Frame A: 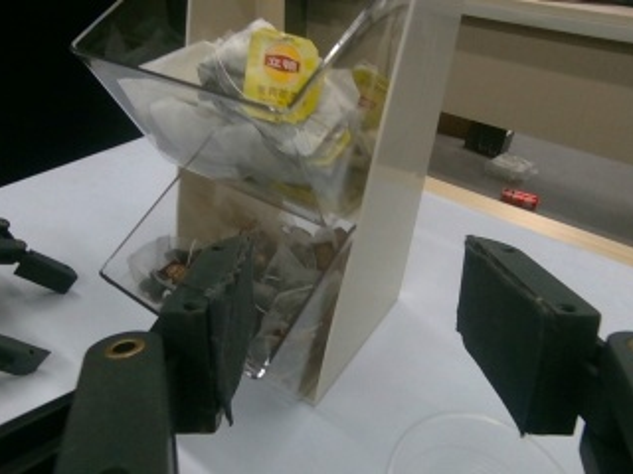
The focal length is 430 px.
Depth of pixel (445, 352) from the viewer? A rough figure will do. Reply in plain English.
Roughly 32 cm.
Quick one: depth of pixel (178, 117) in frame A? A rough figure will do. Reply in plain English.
The depth is 19 cm.
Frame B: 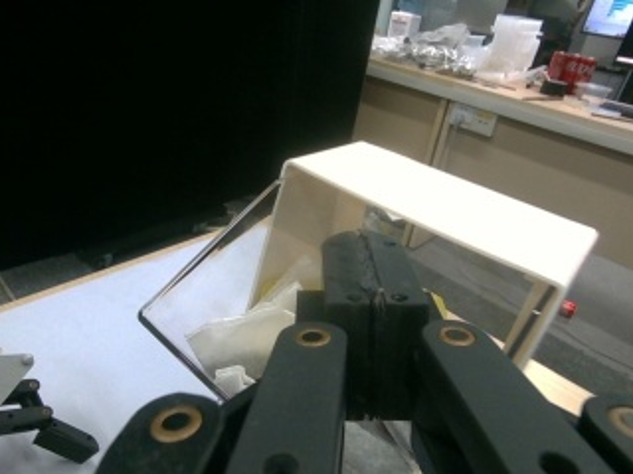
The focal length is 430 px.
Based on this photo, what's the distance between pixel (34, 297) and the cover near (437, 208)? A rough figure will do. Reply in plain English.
It's about 46 cm.
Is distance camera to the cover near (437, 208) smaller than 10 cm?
no
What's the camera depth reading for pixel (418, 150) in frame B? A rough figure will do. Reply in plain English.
The camera is 167 cm from pixel (418, 150) in frame B.
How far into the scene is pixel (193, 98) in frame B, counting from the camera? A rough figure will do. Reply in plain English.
Roughly 104 cm from the viewpoint.
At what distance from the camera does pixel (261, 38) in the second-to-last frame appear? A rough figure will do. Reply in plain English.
The camera is 17 cm from pixel (261, 38) in the second-to-last frame.
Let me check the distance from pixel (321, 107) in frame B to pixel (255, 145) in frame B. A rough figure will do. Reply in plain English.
roughly 23 cm
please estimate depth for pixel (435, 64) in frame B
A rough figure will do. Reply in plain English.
Roughly 154 cm.
